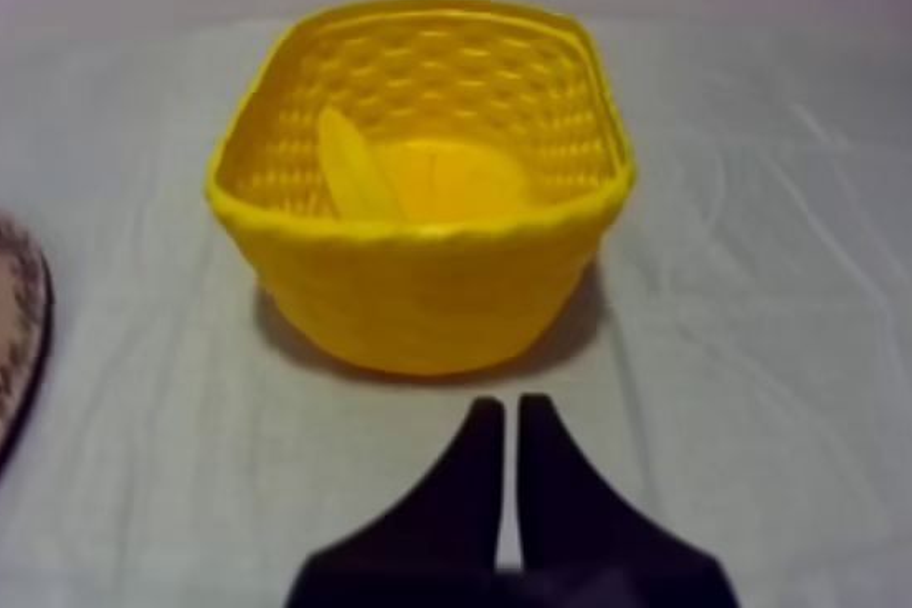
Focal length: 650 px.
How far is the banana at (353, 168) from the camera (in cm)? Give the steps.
True size ≈ 3.1 cm
Edge pixels: (325, 183), (374, 158)
Size in the image = √((374 - 325)² + (183 - 158)²) = 55 px
Distance from the camera = focal length × true size / size in the image = 650 × 3.1 / 55 = 36.6 cm
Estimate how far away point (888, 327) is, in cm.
36.0
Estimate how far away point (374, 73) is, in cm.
37.6
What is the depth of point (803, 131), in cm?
49.8
